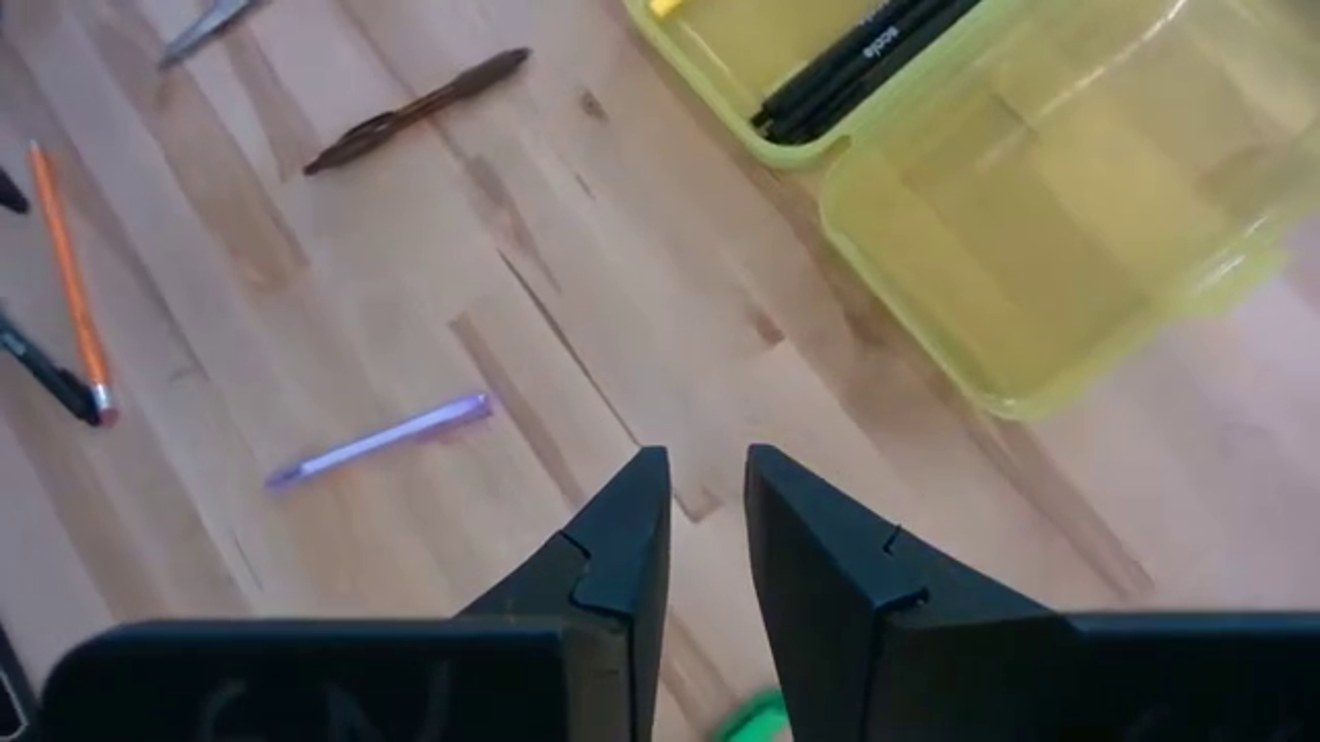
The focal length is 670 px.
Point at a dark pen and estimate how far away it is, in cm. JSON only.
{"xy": [368, 135], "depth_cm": 36.3}
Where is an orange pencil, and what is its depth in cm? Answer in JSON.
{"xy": [89, 341], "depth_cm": 38.6}
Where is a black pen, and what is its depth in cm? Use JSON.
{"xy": [67, 388], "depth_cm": 38.2}
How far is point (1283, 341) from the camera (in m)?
0.274
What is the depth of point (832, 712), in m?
0.072
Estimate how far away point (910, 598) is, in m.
0.061
